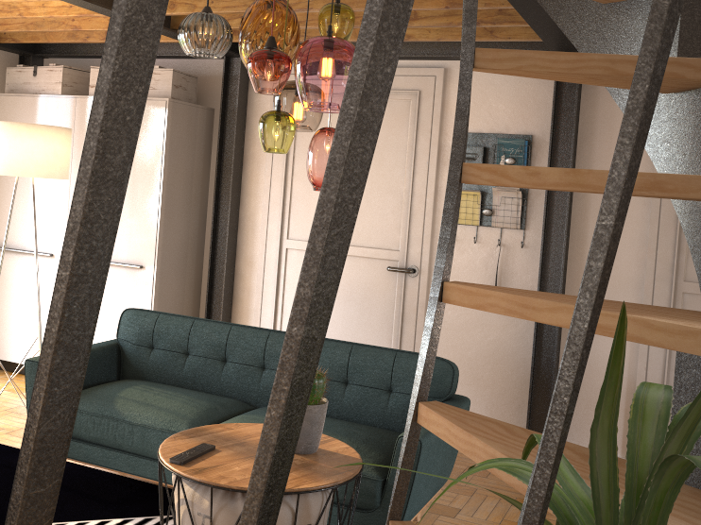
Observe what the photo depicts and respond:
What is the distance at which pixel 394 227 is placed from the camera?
5.37 meters

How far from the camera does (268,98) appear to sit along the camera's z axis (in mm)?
5667

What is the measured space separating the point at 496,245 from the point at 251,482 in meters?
4.61

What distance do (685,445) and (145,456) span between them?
320 cm

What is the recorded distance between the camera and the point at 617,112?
484cm

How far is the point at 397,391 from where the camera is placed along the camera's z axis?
12.7 feet

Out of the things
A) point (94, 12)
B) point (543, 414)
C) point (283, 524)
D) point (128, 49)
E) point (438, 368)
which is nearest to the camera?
point (128, 49)

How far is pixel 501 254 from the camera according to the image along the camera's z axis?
16.8ft

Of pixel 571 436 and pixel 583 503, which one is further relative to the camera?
pixel 571 436

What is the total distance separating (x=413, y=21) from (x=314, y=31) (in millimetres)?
846

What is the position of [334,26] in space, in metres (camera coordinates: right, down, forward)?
(-0.05, -0.81, 2.84)

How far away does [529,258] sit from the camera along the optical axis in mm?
5069

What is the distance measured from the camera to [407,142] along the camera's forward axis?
5304 mm

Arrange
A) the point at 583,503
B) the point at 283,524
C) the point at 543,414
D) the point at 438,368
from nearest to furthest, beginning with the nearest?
the point at 583,503 → the point at 283,524 → the point at 438,368 → the point at 543,414

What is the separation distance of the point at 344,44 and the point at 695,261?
1.44m

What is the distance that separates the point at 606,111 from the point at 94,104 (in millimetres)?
4596

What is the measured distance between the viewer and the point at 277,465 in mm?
639

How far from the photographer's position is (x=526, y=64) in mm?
1621

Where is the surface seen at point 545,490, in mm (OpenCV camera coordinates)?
(139, 163, 622)

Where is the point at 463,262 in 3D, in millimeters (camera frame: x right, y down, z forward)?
(694, 0, 5220)

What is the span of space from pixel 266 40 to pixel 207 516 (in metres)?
1.55

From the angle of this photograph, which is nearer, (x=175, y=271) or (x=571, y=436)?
(x=571, y=436)

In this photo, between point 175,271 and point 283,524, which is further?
point 175,271
